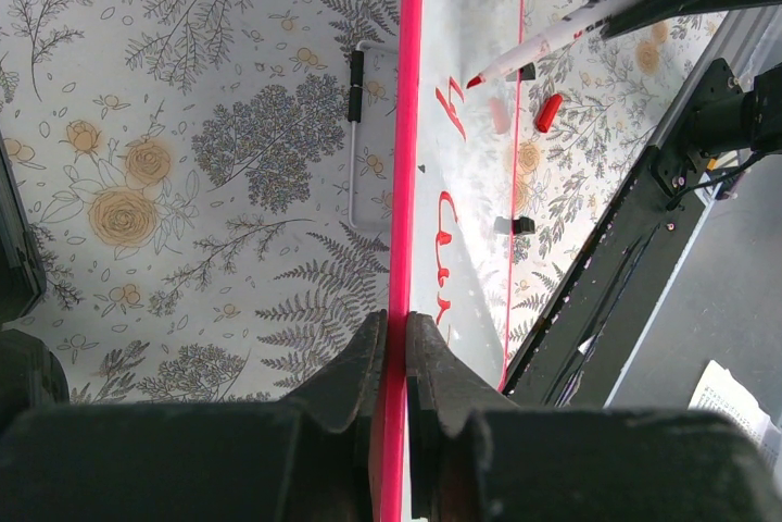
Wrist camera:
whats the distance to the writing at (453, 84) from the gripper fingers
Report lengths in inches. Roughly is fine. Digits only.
4
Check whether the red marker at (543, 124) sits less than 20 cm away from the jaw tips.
no
